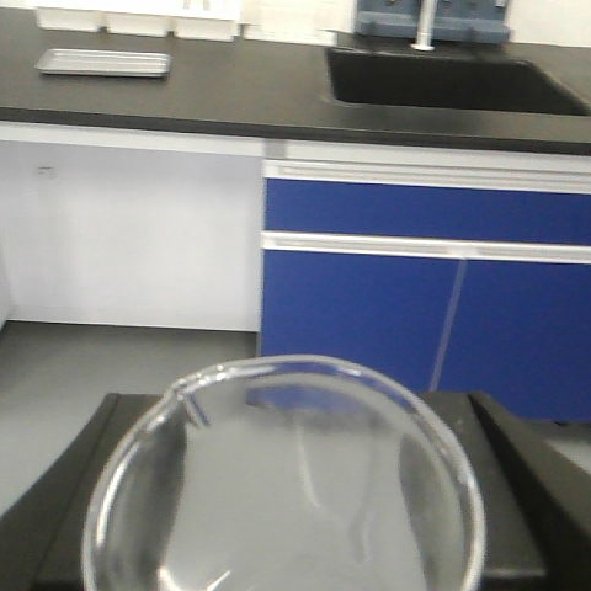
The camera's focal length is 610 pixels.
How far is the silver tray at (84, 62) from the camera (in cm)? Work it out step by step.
Physical size ≈ 24.9 cm
Edge pixels: (38, 60), (169, 66)
Size in pixels = √((169 − 38)² + (66 − 60)²) = 131 px
Distance from the camera = focal length × physical size ÷ size in pixels = 610 × 24.9 ÷ 131 = 115.9 cm
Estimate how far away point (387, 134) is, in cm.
102.0
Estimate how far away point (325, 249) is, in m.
1.164
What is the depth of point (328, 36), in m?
1.499
